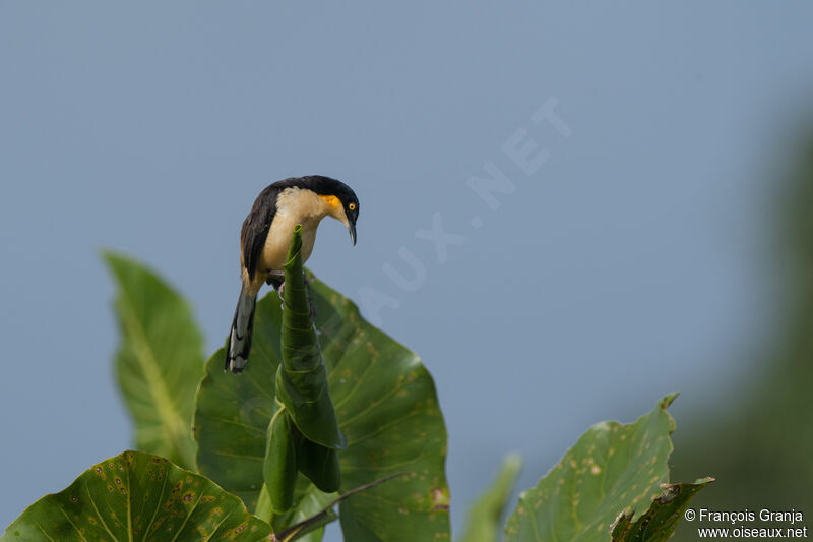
farther from camera: the bird seen at (276, 242) or the green leaf seen at (362, 415)?
A: the bird B: the green leaf
B
Give me the width of the bird seen at (276, 242), please.
A: 0.09 m B: 0.14 m C: 0.06 m D: 0.22 m
C
Based on this photo, what's the distance between the green leaf seen at (362, 415) and the large green leaf seen at (305, 361)?
A: 0.66 m B: 0.41 m C: 0.16 m D: 0.26 m
D
Along its longest axis, how long is the large green leaf seen at (305, 361)?
A: 0.45 m B: 0.30 m C: 0.20 m
C
How far away does the large green leaf seen at (305, 361) sit from the point where this was shot?
A: 0.53 m B: 1.01 m
B
